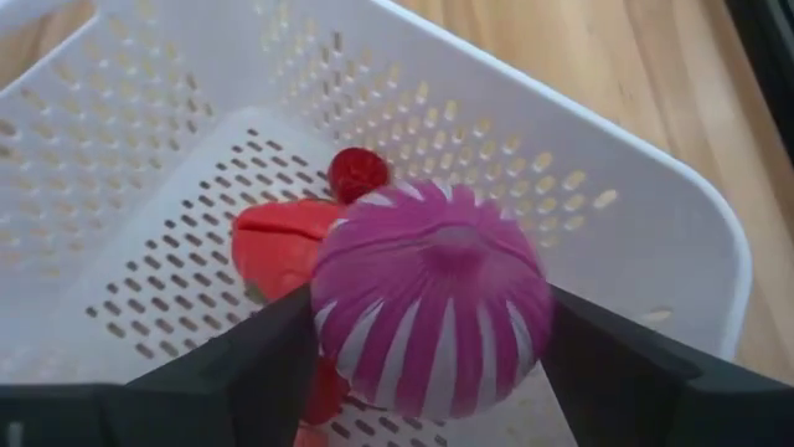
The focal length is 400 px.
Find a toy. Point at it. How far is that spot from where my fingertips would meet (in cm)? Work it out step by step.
Where the fingertips would meet: at (432, 295), depth ≈ 10.9 cm
Toy: at (434, 304), depth ≈ 7.4 cm
Ahead = object depth − fingertip depth = 7.4 − 10.9 = -3.5 cm
Right of the fingertips ≈ -0.3 cm
Down from the fingertips ≈ -0.4 cm
Distance = √(ahead² + right² + down²) = √((-3.5)² + (-0.3)² + (-0.4)²) = 3.5 cm
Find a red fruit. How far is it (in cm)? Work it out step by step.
Position in the image: (360, 169)
Edges: (330, 186), (381, 157)
Apparent size = √((381 − 330)² + (186 − 157)²) = 59 px
Real size ≈ 2.4 cm
Depth = focal length × real size / apparent size = 400 × 2.4 / 59 = 16.3 cm
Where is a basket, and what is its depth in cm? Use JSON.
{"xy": [180, 118], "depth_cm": 16.5}
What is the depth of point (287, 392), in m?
0.08
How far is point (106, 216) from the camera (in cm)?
15.6
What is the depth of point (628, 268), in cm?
12.5
